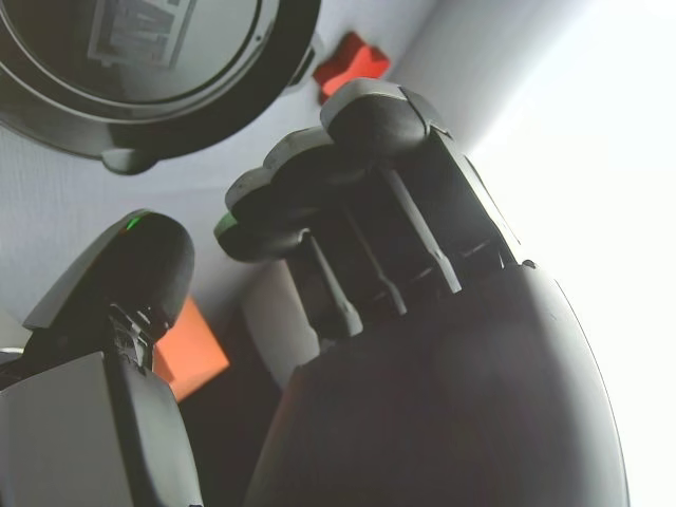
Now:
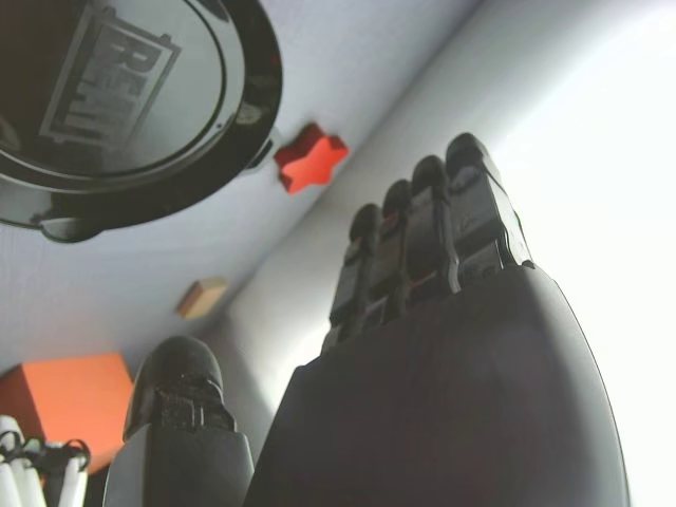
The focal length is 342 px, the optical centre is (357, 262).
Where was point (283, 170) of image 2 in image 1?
[324, 90]
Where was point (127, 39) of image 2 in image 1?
out of view
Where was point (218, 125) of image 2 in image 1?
[257, 37]
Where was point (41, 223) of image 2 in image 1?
[101, 154]
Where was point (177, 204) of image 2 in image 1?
[225, 130]
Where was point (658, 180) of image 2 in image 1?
out of view
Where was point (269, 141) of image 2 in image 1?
[311, 50]
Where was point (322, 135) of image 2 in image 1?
[363, 44]
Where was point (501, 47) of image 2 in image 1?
out of view
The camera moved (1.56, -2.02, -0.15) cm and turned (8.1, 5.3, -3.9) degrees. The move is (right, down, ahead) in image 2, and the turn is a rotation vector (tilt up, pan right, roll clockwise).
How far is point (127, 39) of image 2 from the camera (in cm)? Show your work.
In image 1: out of view, so can't triangulate
Depth ~ 13.6 cm
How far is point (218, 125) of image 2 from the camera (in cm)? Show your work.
In image 1: (257, 37)
Lens distortion: small
Corrected for the turn = (257, 37) rotated by (-8.1, -5.3, 3.9) degrees = (244, 89)
Shift in y = 89 - 125 = -36 px
Pixels from centre = 89 - 262 = -173 px
Depth = (focal length * move down - pixels from centre * move ahead) / shift = (342 * (-2.02) - (-173) * (-0.15)) / (-36) = (-690.84 - 25.95) / (-36) = -716.79 / (-36) = 19.9 cm
